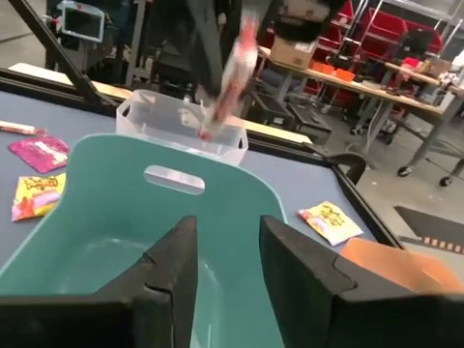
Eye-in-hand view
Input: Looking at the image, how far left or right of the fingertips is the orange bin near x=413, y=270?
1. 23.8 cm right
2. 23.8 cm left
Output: 1. 23.8 cm right
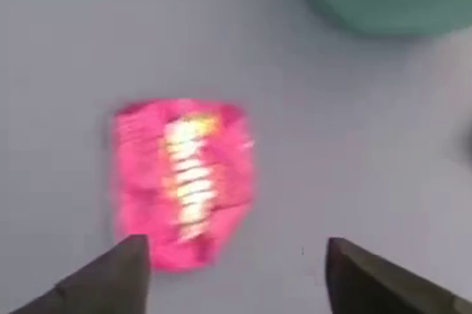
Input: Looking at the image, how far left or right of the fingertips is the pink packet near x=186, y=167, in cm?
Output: 1.8 cm left
